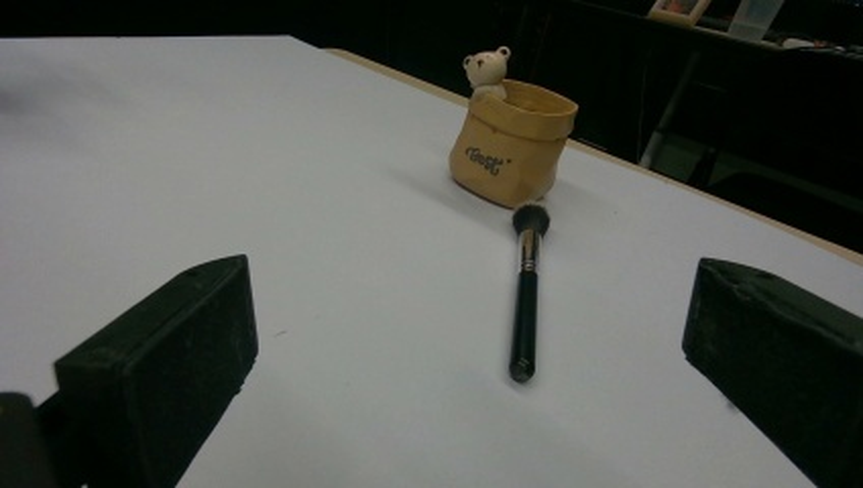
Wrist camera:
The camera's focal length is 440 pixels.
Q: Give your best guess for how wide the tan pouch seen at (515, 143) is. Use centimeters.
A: It's about 7.2 centimeters across.
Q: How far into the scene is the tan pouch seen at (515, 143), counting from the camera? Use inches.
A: Looks like 12.2 inches.
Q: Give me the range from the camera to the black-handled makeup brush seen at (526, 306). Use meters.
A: 0.230 meters.
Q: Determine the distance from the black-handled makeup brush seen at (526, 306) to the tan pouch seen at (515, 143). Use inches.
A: ~5.1 inches
